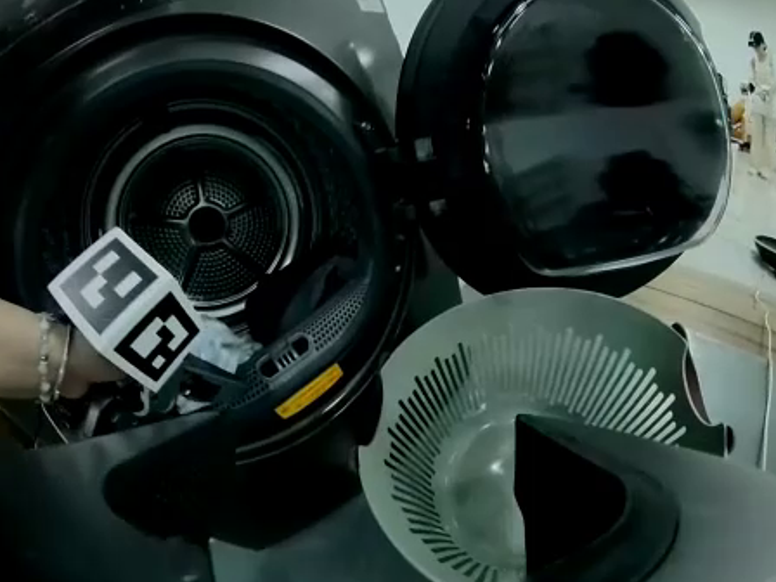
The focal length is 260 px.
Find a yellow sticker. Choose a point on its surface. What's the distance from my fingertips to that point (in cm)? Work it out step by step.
Where the fingertips would meet: pixel (358, 415), depth ≈ 10.7 cm
Yellow sticker: pixel (309, 392), depth ≈ 32.2 cm
Forward = object depth - fingertip depth = 32.2 - 10.7 = 21.5 cm
Right of the fingertips ≈ -7.8 cm
Down from the fingertips ≈ 7.6 cm
Total distance = √(forward² + right² + down²) = √(21.5² + (-7.8)² + 7.6²) = 24.1 cm
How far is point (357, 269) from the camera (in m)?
0.373
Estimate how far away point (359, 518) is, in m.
0.391
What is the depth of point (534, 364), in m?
0.369
